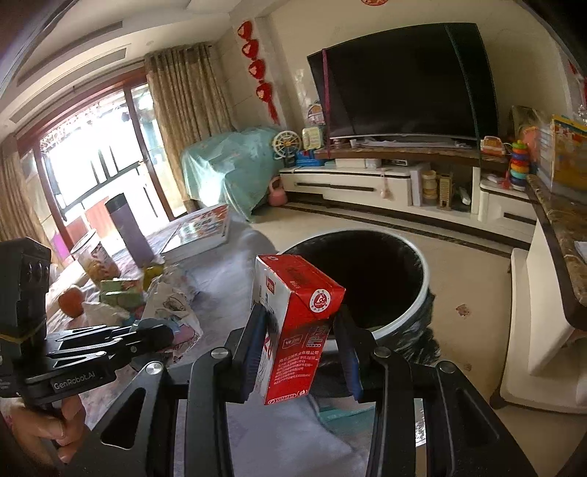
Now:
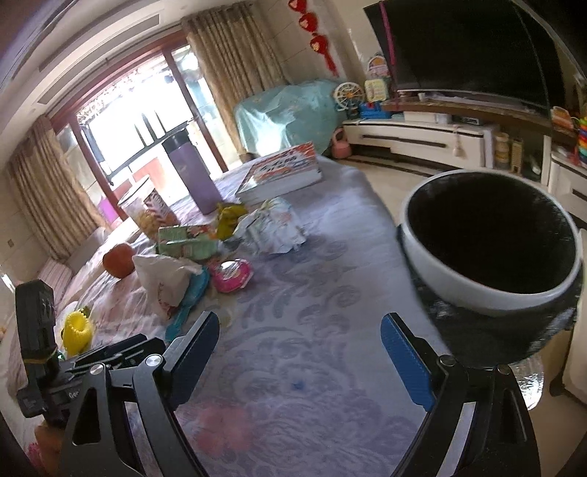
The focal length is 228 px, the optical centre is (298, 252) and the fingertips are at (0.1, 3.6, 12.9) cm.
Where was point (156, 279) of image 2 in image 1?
[98, 321]
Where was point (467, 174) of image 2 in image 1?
[336, 233]
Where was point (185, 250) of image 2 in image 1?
[119, 300]
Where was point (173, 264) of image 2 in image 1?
[110, 310]
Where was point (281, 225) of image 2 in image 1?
[176, 287]
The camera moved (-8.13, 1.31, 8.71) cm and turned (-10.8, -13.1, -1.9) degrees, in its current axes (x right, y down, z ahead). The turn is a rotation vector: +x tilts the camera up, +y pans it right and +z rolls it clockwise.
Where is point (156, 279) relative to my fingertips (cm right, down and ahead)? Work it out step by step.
In image 1: (98, 321)
Lens distortion: too large to triangulate
Depth by eye ≈ 21.9 cm
Right of the camera ≈ -16.0 cm
Down from the camera ≈ 3.1 cm
From the fingertips = (right, down, depth) - fingertips = (-16.0, 3.1, 21.9) - (0.1, 3.6, 12.9) = (-16.1, -0.5, 9.0) cm
Would the fingertips close on that exact spot? no
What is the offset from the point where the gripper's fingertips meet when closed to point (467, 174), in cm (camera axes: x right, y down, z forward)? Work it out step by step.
In image 1: (336, 233)
Lens distortion: too large to triangulate
Depth by eye ≈ 20.5 cm
Right of the camera ≈ 20.3 cm
Down from the camera ≈ -9.4 cm
From the fingertips = (right, down, depth) - fingertips = (20.3, -9.4, 20.5) - (0.1, 3.6, 12.9) = (20.2, -13.0, 7.6) cm
Would the fingertips close on that exact spot? no
